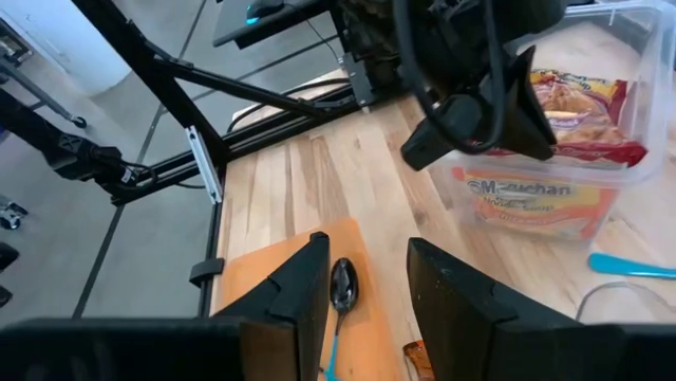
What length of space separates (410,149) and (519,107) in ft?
0.333

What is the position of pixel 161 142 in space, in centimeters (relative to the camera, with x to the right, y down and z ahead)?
(-146.1, -41.9, 281.8)

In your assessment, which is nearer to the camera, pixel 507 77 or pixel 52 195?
pixel 507 77

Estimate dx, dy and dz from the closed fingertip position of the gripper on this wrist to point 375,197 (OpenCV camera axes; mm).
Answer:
(46, -12, 416)

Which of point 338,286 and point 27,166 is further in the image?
point 27,166

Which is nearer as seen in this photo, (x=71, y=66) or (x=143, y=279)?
(x=143, y=279)

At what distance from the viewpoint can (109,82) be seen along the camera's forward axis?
3.806m

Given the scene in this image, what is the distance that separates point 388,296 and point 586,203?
0.755 feet

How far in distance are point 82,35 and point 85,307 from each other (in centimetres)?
290.4

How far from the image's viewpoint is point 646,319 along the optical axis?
1.044 feet

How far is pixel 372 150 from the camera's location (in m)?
0.592

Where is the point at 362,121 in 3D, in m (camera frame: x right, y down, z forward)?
(0.046, -0.136, 0.652)

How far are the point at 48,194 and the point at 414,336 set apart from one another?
3695 millimetres

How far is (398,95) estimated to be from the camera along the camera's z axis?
0.654 meters

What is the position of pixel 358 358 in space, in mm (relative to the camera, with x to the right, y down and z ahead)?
(23, 185, 386)

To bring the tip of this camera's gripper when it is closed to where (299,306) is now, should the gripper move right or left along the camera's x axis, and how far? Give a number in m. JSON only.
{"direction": "left", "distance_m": 0.018}

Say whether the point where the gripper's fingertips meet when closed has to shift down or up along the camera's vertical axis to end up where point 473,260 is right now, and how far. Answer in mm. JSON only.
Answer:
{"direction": "down", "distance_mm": 62}

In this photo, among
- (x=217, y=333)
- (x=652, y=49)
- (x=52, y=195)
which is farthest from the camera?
(x=52, y=195)

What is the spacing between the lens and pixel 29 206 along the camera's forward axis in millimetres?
2945

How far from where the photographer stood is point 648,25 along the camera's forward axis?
1.172 ft

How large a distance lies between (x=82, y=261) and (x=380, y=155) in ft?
7.863

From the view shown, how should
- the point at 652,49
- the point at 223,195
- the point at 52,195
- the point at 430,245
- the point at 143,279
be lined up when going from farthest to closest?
the point at 52,195
the point at 143,279
the point at 223,195
the point at 652,49
the point at 430,245

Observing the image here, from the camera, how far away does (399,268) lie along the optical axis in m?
0.438

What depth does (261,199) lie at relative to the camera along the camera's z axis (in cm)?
61.3

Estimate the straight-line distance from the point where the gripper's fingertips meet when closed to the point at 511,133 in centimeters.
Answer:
20.4

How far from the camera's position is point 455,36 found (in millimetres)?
235

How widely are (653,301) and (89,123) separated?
14.936 ft
